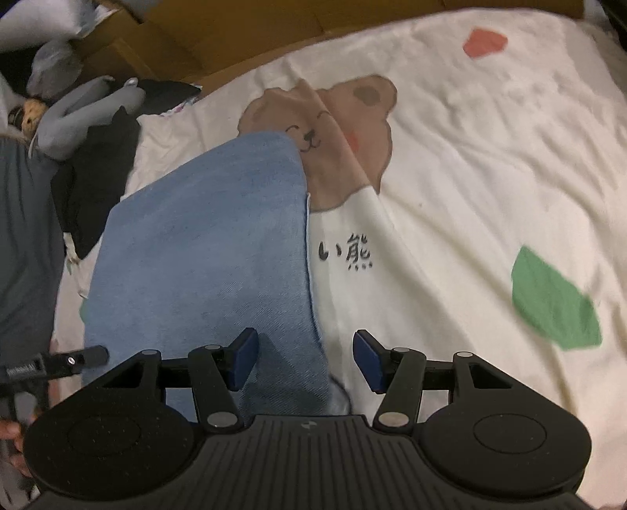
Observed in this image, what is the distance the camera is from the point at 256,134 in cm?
23.3

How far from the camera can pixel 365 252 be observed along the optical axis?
19.4 cm

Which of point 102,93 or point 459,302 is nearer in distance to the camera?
point 459,302

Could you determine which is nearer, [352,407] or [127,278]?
[352,407]

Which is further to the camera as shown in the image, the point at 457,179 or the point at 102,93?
the point at 102,93

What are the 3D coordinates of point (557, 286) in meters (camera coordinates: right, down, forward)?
(0.149, 0.014, 0.126)

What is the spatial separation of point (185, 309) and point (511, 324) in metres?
0.214

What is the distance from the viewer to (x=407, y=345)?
15.9 centimetres

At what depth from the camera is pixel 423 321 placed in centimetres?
15.9

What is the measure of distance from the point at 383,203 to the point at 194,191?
157 millimetres

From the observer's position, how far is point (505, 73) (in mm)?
189

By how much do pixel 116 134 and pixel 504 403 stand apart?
1.833ft

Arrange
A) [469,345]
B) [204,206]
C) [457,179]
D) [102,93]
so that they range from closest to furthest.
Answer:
1. [469,345]
2. [457,179]
3. [204,206]
4. [102,93]

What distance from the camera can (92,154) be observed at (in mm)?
380

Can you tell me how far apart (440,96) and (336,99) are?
0.107 metres

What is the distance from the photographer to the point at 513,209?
0.154 m

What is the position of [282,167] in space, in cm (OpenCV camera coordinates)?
(-2.2, -7.4, 21.6)

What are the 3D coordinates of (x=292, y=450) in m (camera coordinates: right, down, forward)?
(-0.004, 0.037, 0.048)

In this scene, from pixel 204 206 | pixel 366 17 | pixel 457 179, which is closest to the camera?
pixel 457 179

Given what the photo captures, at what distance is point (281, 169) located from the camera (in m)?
0.215

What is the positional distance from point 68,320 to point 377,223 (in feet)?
1.801

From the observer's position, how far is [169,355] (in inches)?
7.18

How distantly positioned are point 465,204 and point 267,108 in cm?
25.5
